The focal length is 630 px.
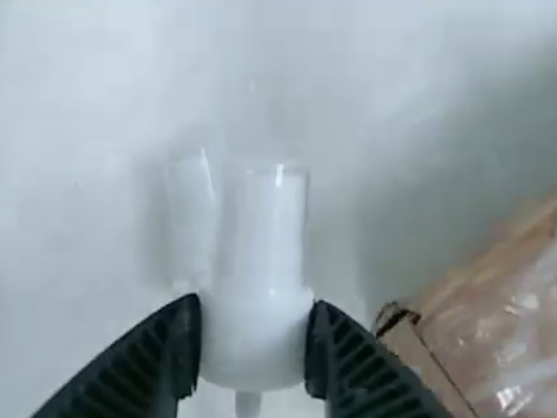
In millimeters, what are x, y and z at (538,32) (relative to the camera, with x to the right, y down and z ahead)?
(93, -63, 233)

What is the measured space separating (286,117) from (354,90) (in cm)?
2.6

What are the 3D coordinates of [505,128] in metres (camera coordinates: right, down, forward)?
(0.078, -0.028, 0.221)

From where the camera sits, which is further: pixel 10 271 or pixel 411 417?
pixel 10 271

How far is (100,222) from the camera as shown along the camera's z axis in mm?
206

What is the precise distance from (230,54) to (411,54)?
0.06 meters

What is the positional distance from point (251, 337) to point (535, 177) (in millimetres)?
130

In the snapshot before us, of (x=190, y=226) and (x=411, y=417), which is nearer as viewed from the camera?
(x=411, y=417)

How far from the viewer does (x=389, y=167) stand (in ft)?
0.71

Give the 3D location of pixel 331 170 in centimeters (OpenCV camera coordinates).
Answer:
(1.8, -1.3, 21.4)

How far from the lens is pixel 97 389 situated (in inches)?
4.07

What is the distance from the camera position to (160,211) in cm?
20.8

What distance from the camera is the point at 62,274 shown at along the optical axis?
0.20 metres

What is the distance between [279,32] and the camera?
0.23m

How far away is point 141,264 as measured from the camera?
20.2 centimetres

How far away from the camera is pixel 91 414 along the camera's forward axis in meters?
0.10

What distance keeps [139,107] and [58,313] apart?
7.4 centimetres

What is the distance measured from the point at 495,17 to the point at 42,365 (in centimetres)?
19.5

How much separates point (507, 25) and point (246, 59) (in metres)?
0.10

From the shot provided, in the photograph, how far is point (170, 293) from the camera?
200 millimetres

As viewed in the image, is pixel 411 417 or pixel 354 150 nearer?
pixel 411 417
